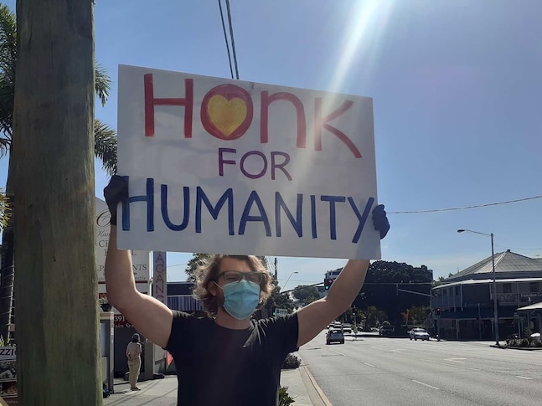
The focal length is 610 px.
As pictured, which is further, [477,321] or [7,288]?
[477,321]

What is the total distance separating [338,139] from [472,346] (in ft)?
140

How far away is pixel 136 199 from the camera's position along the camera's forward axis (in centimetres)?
274

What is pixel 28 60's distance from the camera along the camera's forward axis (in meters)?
2.45

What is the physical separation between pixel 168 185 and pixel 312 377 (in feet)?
61.4

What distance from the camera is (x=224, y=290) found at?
294 cm

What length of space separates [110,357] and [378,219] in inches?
495

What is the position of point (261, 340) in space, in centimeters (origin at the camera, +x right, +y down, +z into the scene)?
(-4, 65, 289)

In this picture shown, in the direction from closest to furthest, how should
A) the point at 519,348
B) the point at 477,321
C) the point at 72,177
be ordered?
1. the point at 72,177
2. the point at 519,348
3. the point at 477,321

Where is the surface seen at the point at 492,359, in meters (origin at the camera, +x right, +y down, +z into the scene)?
(9.52, 6.72, 26.13)

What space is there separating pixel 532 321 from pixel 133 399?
177 ft

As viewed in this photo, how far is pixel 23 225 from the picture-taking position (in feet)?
7.48

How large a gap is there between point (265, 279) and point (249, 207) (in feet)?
1.30

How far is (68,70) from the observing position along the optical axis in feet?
7.97

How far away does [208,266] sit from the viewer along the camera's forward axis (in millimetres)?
3145

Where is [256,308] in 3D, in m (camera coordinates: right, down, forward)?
(-0.07, 0.52, 3.04)

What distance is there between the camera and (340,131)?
10.8 ft

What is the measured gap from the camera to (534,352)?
32706 mm

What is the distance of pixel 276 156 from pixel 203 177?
1.32 feet

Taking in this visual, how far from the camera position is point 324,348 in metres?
44.8

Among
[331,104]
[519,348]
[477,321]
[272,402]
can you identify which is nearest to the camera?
[272,402]

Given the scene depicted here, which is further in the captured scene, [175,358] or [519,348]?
[519,348]

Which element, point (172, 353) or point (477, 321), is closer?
point (172, 353)
